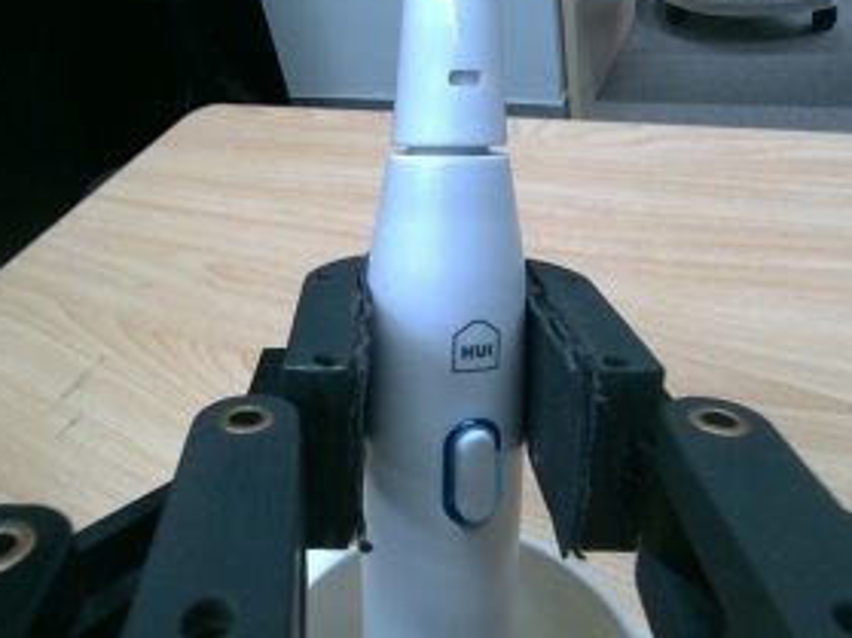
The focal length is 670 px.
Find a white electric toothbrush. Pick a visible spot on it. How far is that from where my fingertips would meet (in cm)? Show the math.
Where the fingertips would meet: pixel (436, 309), depth ≈ 11.2 cm
White electric toothbrush: pixel (444, 264), depth ≈ 8.4 cm
Forward = object depth - fingertip depth = 8.4 - 11.2 = -2.8 cm
Right of the fingertips ≈ -0.1 cm
Down from the fingertips ≈ -0.7 cm
Distance = √(forward² + right² + down²) = √((-2.8)² + (-0.1)² + (-0.7)²) = 2.9 cm
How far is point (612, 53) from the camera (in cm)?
159.6
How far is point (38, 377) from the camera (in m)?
0.36
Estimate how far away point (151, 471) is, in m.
0.29
